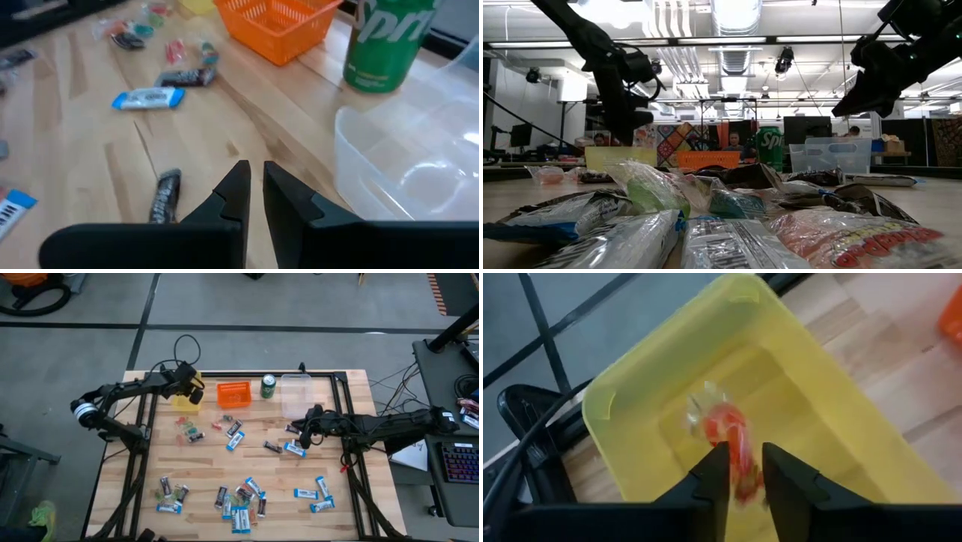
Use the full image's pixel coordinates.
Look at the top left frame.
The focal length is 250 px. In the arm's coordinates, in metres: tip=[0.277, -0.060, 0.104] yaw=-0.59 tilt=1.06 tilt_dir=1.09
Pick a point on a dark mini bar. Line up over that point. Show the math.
Dark mini bar: pixel (165, 195)
Spot straight below the gripper: (279, 245)
Error right in the image ≈ -0.096 m
Error up in the image ≈ 0.043 m
Image right, in the arm's axes = (cos(yaw), sin(yaw)) = (cos(-0.59), sin(-0.59)) = (0.831, -0.556)
Image up, in the arm's axes = (-sin(yaw), cos(yaw)) = (0.556, 0.831)
Move = error right × image right + error up × image up = -0.096 × (0.831, -0.556) + 0.043 × (0.556, 0.831) = (-0.056, 0.089) m
New position = tip + move = (0.277, -0.060) + (-0.056, 0.089) = (0.221, 0.029) m
Length of the move = √((-0.056)² + 0.089²) = 0.105 m
Lined up before moving (within 0.02 m)? 0.105 ≥ 0.02, so no
